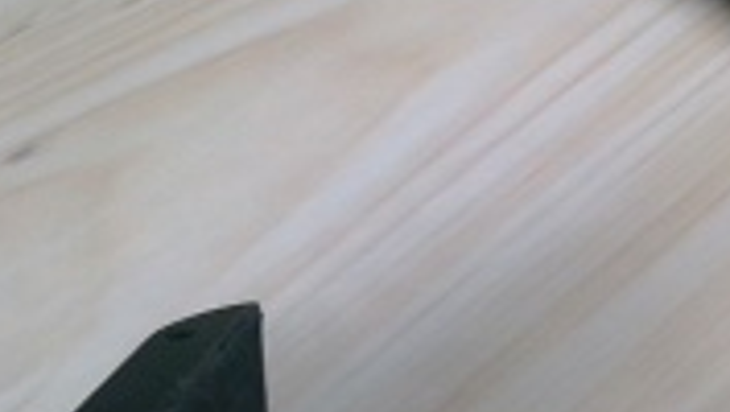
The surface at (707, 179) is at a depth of 14.0 cm.
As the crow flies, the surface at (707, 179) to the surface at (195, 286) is 8.1 cm.
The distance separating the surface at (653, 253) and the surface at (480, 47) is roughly 4.8 cm.
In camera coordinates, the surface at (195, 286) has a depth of 13.3 cm.
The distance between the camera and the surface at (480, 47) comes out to 15.6 cm.
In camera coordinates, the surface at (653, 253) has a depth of 13.3 cm.
